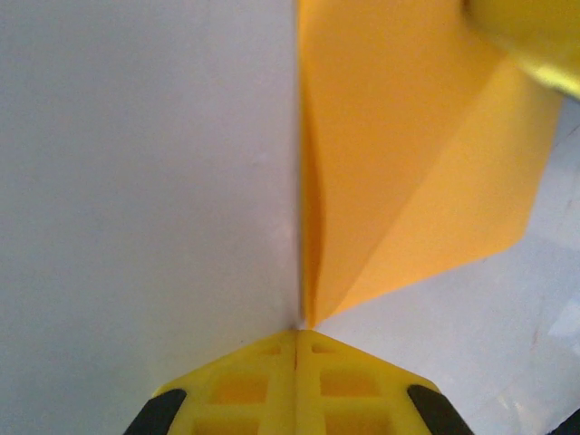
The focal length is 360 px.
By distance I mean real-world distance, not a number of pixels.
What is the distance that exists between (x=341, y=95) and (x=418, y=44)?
0.075 ft

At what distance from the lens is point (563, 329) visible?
0.195 meters

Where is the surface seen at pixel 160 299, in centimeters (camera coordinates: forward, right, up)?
(7.2, -2.6, -1.7)

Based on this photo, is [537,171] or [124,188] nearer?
[124,188]

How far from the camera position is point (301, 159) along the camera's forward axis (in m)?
0.076

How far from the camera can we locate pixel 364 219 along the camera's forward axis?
0.091m

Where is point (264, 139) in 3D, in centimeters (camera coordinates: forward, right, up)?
(7.0, -0.5, 1.5)

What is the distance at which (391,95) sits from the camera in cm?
8.1

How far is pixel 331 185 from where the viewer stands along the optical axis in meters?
0.082

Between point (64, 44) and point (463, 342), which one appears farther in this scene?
point (463, 342)

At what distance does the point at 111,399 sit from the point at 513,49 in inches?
4.72

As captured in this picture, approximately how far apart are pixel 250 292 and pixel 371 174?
4.0 cm

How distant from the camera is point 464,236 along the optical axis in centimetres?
11.5

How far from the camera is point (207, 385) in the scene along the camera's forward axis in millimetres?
64

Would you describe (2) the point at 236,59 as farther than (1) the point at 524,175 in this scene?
No

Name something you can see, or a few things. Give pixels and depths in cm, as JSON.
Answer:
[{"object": "paper", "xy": [399, 164], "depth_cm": 9.0}]

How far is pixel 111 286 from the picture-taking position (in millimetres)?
66

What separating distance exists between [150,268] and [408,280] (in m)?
0.076
